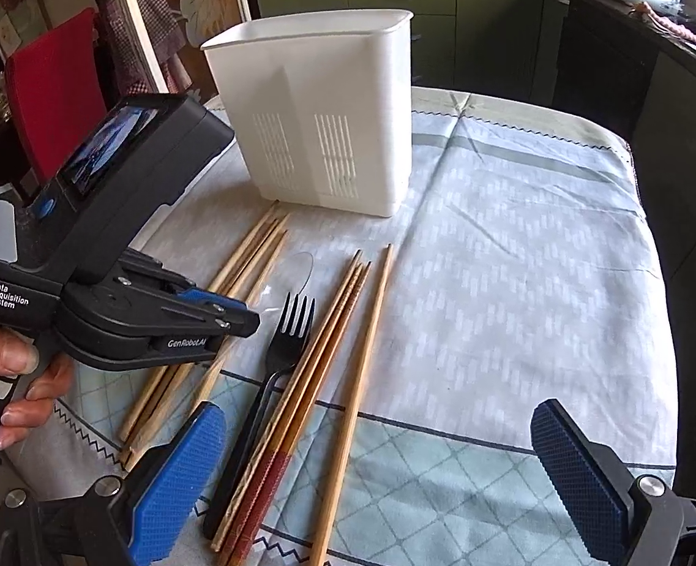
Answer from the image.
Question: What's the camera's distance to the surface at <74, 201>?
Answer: 4.2 in

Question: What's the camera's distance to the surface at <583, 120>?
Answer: 15.0 in

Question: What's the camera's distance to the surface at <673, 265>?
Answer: 26.3 in

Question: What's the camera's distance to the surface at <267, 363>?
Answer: 9.4 in

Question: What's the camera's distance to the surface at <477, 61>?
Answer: 58.4 in

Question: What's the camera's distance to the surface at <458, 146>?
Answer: 13.9 in

